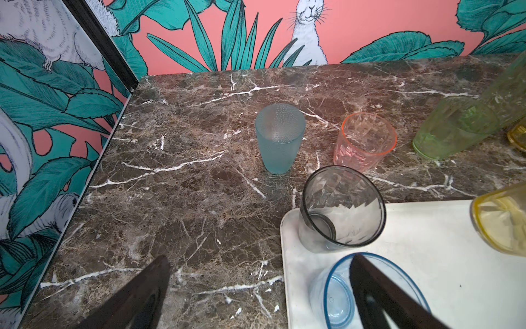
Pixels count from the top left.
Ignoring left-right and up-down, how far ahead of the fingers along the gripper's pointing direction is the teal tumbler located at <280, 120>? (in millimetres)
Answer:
Roughly 228 mm.
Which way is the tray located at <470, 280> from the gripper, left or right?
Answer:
Right.
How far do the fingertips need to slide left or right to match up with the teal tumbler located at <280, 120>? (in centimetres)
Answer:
Right by 4.0 cm.
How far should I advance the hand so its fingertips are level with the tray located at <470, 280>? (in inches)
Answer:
Roughly 3.9 in.
